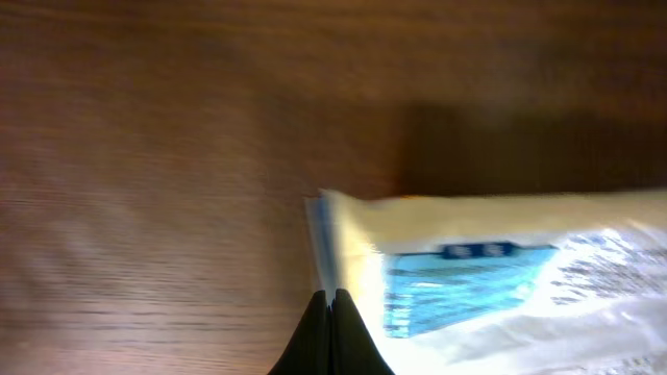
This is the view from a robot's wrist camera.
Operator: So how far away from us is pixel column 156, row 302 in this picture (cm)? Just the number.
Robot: 18.4
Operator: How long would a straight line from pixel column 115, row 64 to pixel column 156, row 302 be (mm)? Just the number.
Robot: 123
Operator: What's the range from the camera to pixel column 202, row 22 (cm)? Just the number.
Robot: 13.1
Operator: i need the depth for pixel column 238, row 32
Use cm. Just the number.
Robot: 13.2
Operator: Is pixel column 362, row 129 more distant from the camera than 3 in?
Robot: Yes
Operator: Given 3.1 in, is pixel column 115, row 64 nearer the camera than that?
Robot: No
